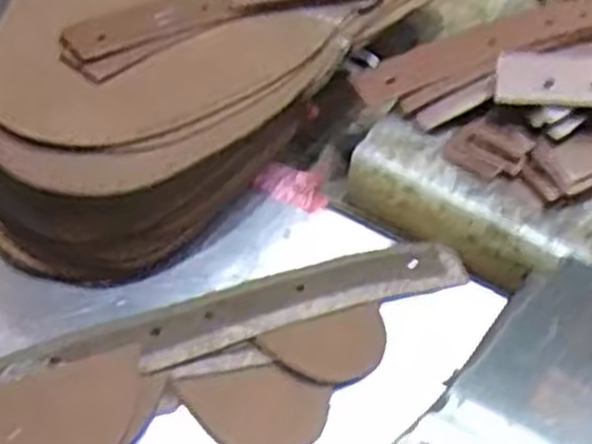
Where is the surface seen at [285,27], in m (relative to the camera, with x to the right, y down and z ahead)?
(-0.006, -0.103, 0.456)

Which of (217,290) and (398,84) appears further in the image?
(398,84)

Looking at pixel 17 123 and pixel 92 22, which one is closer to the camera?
pixel 17 123

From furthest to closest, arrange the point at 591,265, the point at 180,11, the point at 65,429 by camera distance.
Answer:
the point at 180,11
the point at 591,265
the point at 65,429

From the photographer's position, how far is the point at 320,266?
449mm

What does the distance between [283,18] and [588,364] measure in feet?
0.778

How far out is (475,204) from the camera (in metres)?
0.439

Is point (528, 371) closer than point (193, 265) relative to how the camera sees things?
Yes

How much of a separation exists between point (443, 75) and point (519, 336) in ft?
0.546

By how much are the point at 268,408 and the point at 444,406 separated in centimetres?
8.3

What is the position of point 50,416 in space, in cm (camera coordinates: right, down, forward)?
(-10.8, 8.6, 37.3)

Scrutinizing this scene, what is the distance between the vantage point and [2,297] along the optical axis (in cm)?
42.7

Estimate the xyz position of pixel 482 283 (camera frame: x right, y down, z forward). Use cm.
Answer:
(9.8, 3.2, 44.2)

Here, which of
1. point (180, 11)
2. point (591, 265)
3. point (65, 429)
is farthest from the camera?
point (180, 11)

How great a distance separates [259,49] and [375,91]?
0.073 metres

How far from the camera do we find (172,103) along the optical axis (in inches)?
16.15

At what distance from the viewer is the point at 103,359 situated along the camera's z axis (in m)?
0.389

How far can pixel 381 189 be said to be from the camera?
461 millimetres

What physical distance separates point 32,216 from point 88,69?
0.079m

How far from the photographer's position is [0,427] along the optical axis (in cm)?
36.5

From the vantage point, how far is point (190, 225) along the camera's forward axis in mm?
438

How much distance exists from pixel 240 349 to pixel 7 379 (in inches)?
4.16

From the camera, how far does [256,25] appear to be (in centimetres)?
45.5
